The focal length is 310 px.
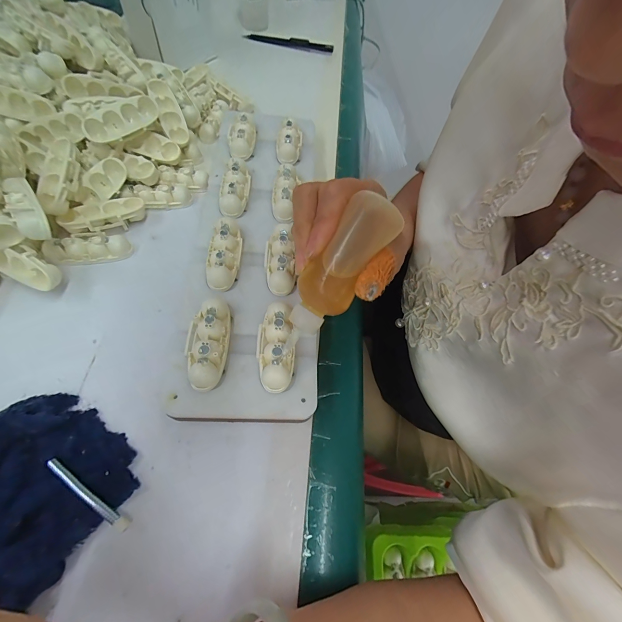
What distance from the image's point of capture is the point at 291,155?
0.299m

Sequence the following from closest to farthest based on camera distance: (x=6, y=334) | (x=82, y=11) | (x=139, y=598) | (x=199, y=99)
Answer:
1. (x=139, y=598)
2. (x=6, y=334)
3. (x=199, y=99)
4. (x=82, y=11)

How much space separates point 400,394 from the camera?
14.49 inches

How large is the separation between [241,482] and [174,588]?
5.8cm

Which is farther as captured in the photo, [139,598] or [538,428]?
[538,428]

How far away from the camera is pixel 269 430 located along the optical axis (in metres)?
0.209

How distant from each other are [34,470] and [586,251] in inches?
12.99

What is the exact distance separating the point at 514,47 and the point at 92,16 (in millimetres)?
467

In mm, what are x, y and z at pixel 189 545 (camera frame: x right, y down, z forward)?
(-70, 135, 177)

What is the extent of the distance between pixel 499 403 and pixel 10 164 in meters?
0.407

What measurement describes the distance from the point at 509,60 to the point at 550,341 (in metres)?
0.198

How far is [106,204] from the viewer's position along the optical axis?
0.260 m

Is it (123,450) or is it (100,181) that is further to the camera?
(100,181)

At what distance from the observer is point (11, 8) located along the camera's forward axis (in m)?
0.267

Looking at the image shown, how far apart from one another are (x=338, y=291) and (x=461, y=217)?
15.2 centimetres

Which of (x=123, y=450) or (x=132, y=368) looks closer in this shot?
(x=123, y=450)

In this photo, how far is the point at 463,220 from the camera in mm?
256

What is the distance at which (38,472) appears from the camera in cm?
17.8

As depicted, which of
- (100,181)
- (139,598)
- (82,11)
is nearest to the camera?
(139,598)

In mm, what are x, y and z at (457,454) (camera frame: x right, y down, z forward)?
(170, 166, 358)

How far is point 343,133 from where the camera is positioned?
1.212ft

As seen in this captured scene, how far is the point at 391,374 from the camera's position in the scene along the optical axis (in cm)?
37.6

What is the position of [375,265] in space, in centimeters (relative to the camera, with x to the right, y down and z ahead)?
(3.5, -2.5, 16.8)
